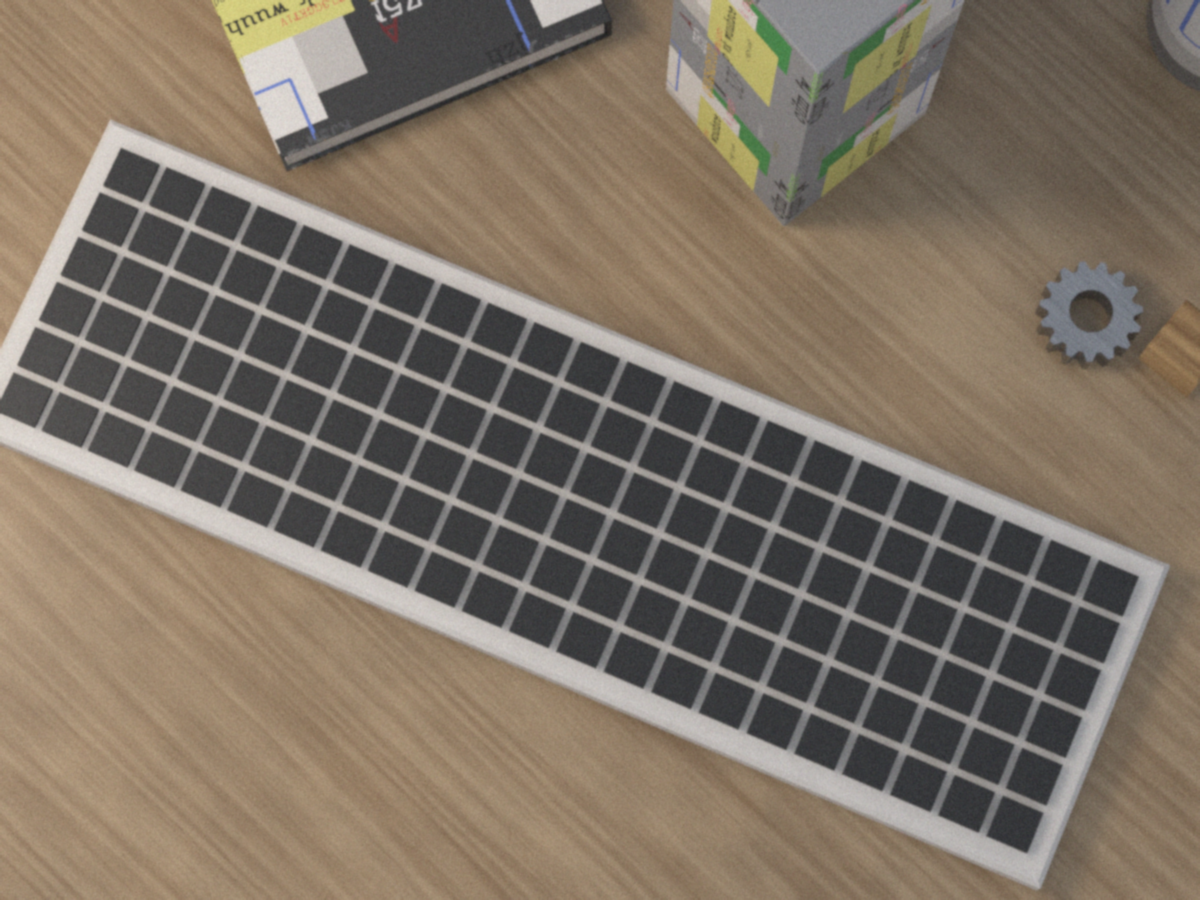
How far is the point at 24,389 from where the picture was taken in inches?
48.52

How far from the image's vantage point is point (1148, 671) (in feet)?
4.04

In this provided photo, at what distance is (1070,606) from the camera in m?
1.22

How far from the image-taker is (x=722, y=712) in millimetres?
1210

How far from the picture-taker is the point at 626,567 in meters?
1.22

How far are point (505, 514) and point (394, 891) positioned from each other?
14.5cm

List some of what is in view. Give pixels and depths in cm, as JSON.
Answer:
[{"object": "keyboard", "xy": [575, 503], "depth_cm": 122.5}]

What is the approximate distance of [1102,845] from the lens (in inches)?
47.96

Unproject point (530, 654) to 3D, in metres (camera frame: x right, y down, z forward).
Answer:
(-0.026, 0.075, 1.217)

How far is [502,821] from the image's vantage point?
121.9 cm

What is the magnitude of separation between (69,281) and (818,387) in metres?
0.29

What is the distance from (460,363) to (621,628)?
0.382 ft

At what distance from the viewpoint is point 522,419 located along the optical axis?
1.23 metres

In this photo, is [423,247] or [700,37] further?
[423,247]

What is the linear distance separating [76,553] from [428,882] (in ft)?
0.59

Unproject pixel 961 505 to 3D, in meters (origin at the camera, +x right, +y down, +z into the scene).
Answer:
(0.134, 0.021, 1.226)

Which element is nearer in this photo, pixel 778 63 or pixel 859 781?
pixel 778 63
